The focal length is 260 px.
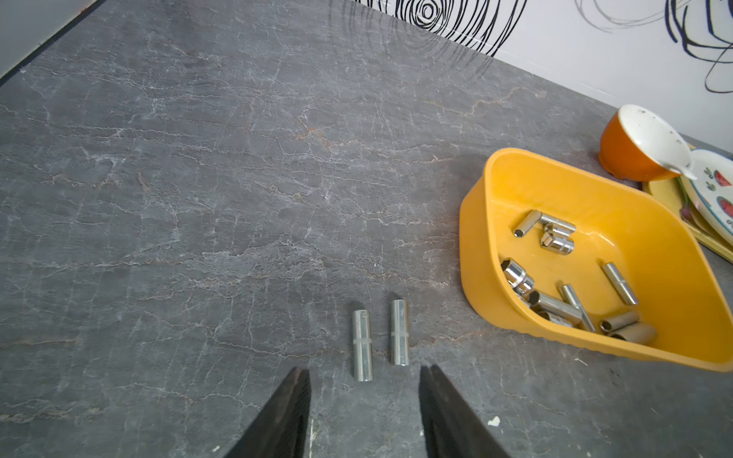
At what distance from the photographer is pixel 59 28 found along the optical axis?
0.267 m

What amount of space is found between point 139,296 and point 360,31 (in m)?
0.418

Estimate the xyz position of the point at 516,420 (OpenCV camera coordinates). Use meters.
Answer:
(0.128, 0.148, 0.214)

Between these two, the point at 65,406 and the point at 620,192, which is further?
the point at 620,192

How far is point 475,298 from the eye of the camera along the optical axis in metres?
0.229

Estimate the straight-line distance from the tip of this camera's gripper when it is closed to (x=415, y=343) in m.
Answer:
0.138

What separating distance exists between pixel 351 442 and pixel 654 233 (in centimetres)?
37.7

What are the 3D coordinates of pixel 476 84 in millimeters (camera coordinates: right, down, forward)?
(180, -219, 408)

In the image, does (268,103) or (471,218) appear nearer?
(471,218)

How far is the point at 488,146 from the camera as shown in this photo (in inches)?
13.88

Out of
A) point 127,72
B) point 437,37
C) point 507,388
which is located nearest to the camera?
point 507,388

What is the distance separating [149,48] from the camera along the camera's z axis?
281 mm

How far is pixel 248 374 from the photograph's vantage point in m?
0.183

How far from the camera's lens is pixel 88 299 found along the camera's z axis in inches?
7.03

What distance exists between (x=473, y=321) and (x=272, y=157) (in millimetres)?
248

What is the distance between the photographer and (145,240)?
0.203 m

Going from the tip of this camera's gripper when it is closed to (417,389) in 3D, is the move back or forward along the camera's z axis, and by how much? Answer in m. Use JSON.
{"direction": "forward", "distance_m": 0.110}

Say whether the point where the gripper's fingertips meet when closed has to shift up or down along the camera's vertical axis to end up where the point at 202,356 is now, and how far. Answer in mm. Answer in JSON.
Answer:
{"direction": "down", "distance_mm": 32}

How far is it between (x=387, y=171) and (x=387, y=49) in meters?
0.219

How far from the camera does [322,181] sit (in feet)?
0.867

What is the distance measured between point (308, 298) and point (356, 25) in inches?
15.61

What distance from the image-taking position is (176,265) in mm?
201

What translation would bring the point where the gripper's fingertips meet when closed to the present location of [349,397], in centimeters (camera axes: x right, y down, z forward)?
(-1.1, 6.6, 9.7)

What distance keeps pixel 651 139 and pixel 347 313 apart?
527mm

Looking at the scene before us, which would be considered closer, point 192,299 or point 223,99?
point 192,299

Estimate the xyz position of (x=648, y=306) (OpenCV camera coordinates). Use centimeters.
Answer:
(31.4, 7.7, 28.2)

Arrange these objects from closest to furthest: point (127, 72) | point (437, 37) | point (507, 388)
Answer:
point (507, 388), point (127, 72), point (437, 37)
